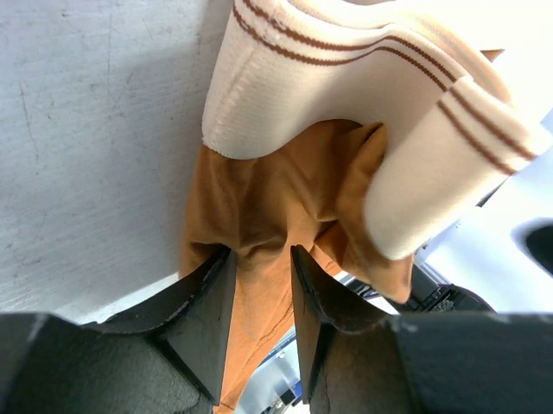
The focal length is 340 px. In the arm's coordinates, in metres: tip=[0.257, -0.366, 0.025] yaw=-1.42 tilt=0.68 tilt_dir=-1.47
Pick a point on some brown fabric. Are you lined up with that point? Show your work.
Brown fabric: pixel (298, 194)
Going straight down, the gripper lands at: (263, 249)
Error right in the image ≈ 0.014 m
Error up in the image ≈ 0.030 m
Image right, in the arm's axes = (cos(yaw), sin(yaw)) = (cos(-1.42), sin(-1.42)) = (0.150, -0.989)
Image up, in the arm's axes = (-sin(yaw), cos(yaw)) = (0.989, 0.150)
Move = error right × image right + error up × image up = 0.014 × (0.150, -0.989) + 0.030 × (0.989, 0.150) = (0.032, -0.009) m
Goal = tip + move = (0.257, -0.366) + (0.032, -0.009) = (0.289, -0.375) m
Length of the move = √(0.032² + (-0.009)²) = 0.033 m
Lined up (within 0.02 m)? 0.033 ≥ 0.02, so no
